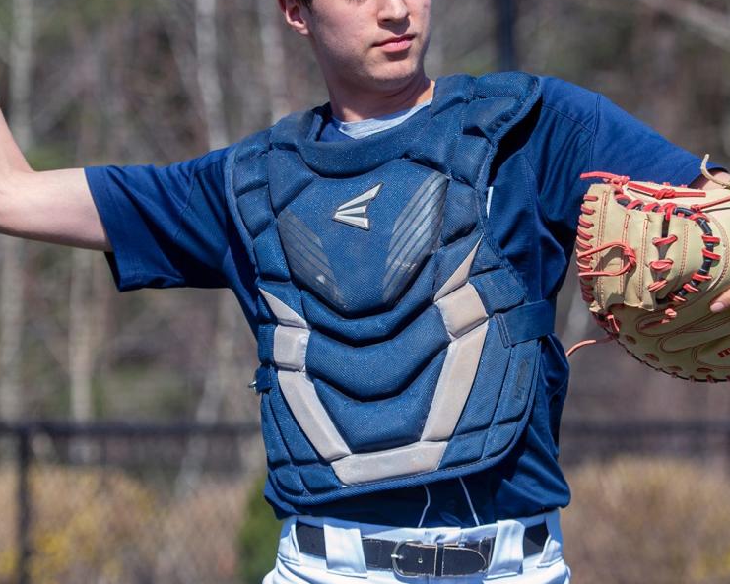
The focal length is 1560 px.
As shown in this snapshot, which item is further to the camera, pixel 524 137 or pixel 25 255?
pixel 25 255

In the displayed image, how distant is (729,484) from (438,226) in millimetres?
10486

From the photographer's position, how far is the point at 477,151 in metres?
2.44

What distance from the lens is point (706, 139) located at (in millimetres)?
22680

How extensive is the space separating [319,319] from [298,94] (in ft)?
40.4

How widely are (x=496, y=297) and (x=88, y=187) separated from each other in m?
0.76

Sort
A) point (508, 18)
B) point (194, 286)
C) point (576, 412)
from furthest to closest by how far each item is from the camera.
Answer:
1. point (576, 412)
2. point (508, 18)
3. point (194, 286)

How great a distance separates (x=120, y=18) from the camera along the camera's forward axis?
53.1ft

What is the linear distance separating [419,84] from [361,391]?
0.55 meters

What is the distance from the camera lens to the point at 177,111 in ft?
52.4

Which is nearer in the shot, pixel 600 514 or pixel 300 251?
pixel 300 251

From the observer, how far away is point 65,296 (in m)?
17.1

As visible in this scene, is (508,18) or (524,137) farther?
(508,18)

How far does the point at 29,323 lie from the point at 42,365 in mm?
584

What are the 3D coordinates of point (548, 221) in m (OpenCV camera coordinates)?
(0.30, -0.11, 2.51)

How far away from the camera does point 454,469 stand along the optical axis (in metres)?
2.34

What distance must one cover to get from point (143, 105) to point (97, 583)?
6.12 meters

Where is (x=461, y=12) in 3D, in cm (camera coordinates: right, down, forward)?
(97, -281, 1553)

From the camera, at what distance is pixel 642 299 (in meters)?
2.29

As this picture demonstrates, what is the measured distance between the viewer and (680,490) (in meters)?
11.2

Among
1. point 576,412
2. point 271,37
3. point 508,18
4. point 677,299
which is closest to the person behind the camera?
point 677,299

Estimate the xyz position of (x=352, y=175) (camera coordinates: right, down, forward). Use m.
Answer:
(-0.02, -0.19, 2.51)

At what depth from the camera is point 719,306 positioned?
7.42ft
